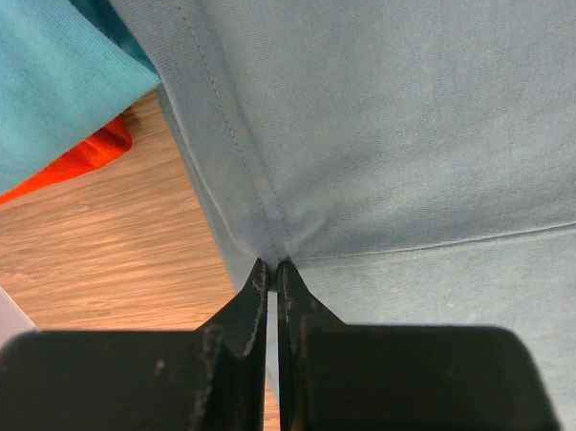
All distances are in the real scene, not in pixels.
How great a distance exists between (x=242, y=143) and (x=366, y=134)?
4.4cm

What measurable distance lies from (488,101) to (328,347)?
108 mm

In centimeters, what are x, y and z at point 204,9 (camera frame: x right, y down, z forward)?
(-2.5, -6.2, 11.2)

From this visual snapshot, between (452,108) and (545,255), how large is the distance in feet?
0.216

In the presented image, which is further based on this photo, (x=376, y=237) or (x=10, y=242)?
(x=10, y=242)

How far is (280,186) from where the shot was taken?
0.466ft

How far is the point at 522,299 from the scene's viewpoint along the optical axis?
14.6 centimetres

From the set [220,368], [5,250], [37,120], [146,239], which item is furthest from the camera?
[5,250]

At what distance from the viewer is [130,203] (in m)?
0.160

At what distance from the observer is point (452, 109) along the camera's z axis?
0.116m

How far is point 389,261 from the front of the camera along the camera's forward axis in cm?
14.9

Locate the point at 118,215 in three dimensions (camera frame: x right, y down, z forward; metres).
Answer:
(-0.075, 0.000, 0.165)

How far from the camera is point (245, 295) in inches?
4.16

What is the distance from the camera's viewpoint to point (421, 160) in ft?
0.415

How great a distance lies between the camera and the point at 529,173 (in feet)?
0.396

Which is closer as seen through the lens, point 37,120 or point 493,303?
point 37,120

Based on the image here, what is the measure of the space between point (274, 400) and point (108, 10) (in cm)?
11.0

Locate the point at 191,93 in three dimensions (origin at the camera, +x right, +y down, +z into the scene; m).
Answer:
(-0.032, -0.040, 0.123)

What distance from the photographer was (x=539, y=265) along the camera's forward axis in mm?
137

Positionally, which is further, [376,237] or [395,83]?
[376,237]

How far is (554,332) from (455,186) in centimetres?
8.1

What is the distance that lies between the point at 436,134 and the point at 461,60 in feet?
0.075

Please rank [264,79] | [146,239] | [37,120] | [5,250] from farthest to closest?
[5,250]
[146,239]
[264,79]
[37,120]
